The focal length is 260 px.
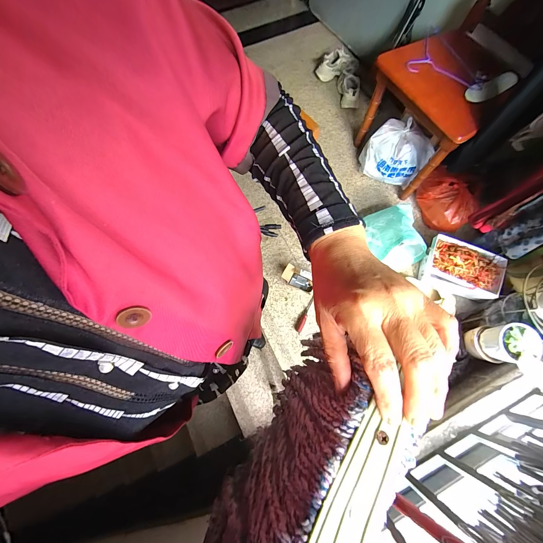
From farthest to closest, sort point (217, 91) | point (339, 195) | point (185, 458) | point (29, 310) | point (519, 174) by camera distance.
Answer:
point (185, 458), point (519, 174), point (339, 195), point (217, 91), point (29, 310)

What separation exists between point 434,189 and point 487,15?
0.64 meters

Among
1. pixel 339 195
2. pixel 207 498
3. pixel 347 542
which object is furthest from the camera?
pixel 207 498

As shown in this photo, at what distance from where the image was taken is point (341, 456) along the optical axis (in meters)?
0.17

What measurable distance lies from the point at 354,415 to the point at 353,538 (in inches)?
2.68

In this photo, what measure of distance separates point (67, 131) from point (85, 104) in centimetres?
1.7

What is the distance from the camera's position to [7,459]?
0.12 meters

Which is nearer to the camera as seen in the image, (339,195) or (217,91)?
(217,91)

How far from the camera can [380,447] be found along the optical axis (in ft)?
0.57

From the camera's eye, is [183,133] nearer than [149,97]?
No

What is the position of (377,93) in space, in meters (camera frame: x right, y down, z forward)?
(0.448, -0.747, 1.081)

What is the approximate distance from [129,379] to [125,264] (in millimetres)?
88

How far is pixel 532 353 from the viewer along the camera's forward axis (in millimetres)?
803

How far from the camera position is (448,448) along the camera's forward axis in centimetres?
69.2

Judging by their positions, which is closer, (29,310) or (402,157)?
(29,310)

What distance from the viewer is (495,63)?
3.346ft

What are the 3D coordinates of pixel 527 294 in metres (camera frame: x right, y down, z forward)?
(0.926, 0.084, 0.928)

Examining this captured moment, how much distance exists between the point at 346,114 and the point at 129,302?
1629 mm

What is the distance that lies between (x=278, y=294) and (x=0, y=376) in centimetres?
102.1

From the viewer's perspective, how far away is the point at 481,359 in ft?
3.10

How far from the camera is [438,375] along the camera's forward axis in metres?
0.17

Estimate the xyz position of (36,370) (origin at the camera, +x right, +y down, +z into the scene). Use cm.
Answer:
(-13.1, 5.5, 14.3)

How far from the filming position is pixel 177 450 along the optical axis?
1.29 meters
